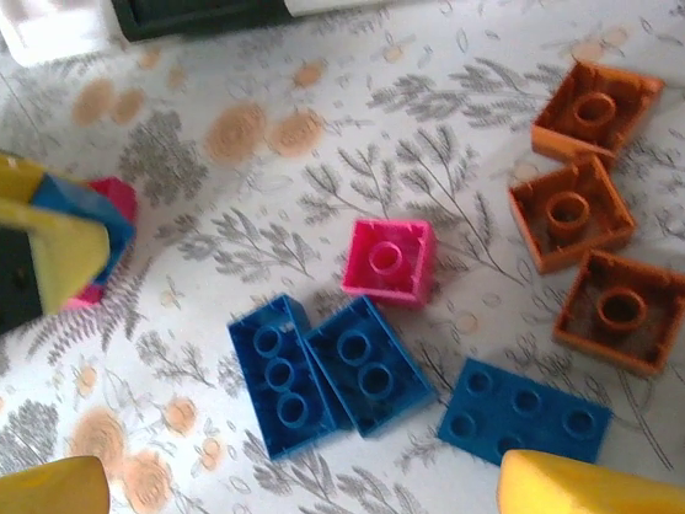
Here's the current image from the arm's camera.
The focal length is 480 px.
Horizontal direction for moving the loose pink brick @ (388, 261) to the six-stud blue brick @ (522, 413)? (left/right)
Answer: Right
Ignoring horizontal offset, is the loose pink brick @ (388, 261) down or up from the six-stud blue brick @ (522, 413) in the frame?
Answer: Up
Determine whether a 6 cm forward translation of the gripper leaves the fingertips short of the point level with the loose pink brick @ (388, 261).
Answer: Yes
